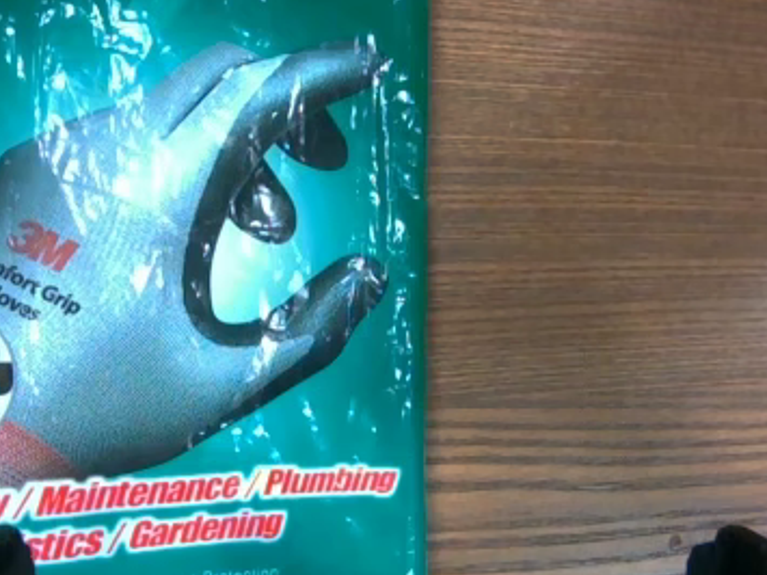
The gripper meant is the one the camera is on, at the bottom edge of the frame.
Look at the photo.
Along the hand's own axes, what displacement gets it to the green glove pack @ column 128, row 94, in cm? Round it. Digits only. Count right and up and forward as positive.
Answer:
-5, 5, 9
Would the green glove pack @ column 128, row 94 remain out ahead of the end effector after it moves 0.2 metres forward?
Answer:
no
